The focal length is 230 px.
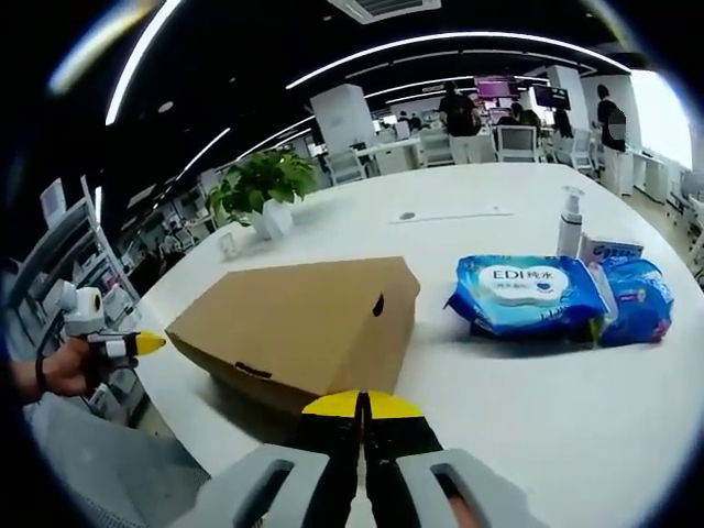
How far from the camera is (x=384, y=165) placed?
292.8 centimetres

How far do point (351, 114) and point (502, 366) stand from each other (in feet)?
18.90

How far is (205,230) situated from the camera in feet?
14.42

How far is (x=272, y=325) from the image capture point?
168mm

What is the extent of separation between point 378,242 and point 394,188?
1.387 ft

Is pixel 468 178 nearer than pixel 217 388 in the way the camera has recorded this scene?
No

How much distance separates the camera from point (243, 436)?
19.3 centimetres

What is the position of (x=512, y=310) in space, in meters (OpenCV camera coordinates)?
(0.141, 0.027, 0.186)

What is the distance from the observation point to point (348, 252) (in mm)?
470

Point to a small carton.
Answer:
[611,250]

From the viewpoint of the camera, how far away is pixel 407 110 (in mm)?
4840

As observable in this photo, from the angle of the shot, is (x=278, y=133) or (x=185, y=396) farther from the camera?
(x=278, y=133)

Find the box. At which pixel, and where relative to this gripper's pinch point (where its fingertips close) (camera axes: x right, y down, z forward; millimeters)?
[297, 325], offset (-58, -25, 32)

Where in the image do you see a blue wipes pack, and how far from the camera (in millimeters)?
[528, 290], 192 millimeters

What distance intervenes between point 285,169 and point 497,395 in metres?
0.73

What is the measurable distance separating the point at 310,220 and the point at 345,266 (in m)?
0.60

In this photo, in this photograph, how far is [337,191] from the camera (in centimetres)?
105.1

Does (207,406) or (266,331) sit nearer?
(266,331)

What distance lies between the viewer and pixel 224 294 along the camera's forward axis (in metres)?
0.26

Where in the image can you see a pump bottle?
(570, 224)

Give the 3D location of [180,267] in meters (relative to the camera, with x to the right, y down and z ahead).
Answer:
(-1.045, -0.081, 1.039)
